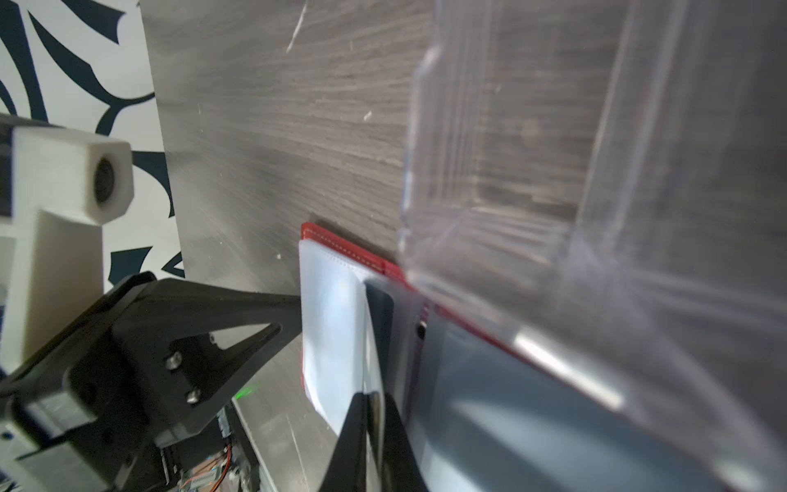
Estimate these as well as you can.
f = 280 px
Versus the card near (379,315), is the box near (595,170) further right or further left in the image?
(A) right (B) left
(A) right
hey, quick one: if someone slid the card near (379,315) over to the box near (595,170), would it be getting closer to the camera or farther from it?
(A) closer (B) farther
(A) closer
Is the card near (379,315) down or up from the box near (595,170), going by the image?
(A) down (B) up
(A) down
